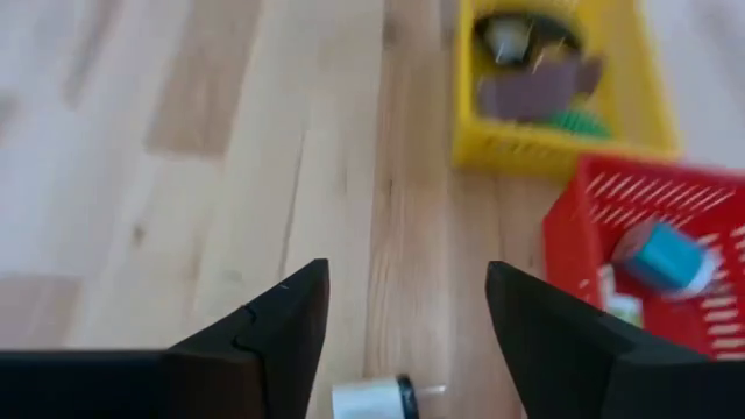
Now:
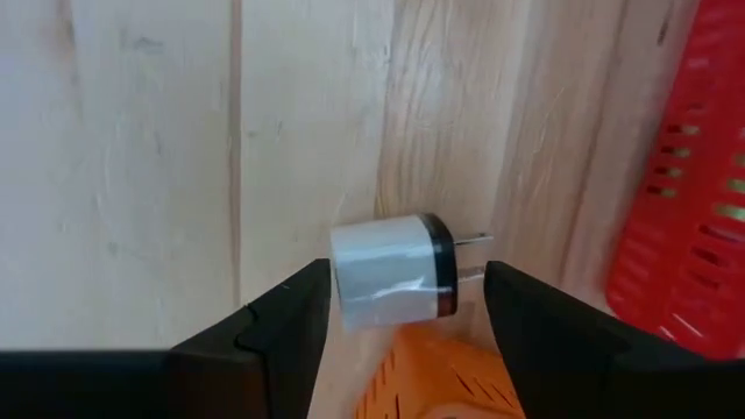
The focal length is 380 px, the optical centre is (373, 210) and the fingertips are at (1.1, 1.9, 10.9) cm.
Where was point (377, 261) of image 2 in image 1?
[363, 410]
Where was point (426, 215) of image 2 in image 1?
[399, 376]
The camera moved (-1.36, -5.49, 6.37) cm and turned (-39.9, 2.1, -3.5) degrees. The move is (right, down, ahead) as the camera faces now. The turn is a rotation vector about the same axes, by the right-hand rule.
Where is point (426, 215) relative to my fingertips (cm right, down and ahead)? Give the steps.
In image 1: (399, 376)
Lens distortion: small
With the camera's turn undone = (399, 376) rotated by (39.9, -2.1, 3.5) degrees = (382, 100)
Disparity in y = 100 - 215 = -115 px
Pixels from centre = 100 - 210 = -110 px
Depth = (focal length * move down - pixels from centre * move ahead) / disparity = (380 * (-5.49) - (-110) * 6.37) / (-115) = (-2086.2 - (-700.7)) / (-115) = -1385.5 / (-115) = 12.0 cm
Right of the camera = (x - centre x) * depth / focal length = (426 - 373) * 12.0 / 380 = 1.7 cm
Down from the camera = (y - centre y) * depth / focal length = (215 - 210) * 12.0 / 380 = 0.2 cm
From the fingertips = (right, down, depth) - fingertips = (1.7, 0.2, 12.0) - (1.1, 1.9, 10.9) = (0.6, -1.7, 1.1) cm
Would closing now pinch that exact spot? no
